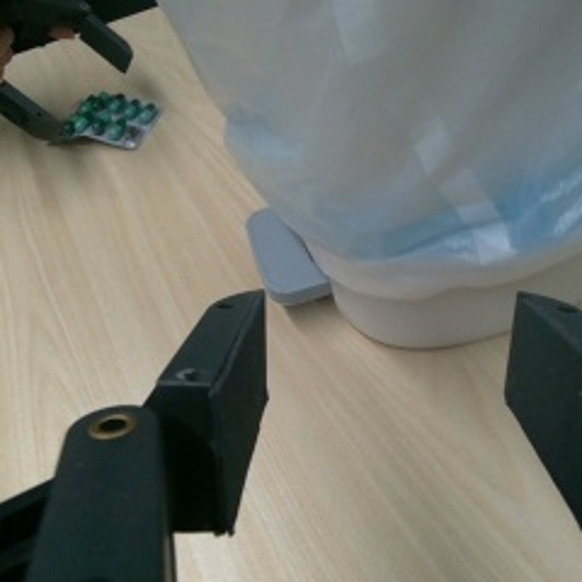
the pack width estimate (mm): 63
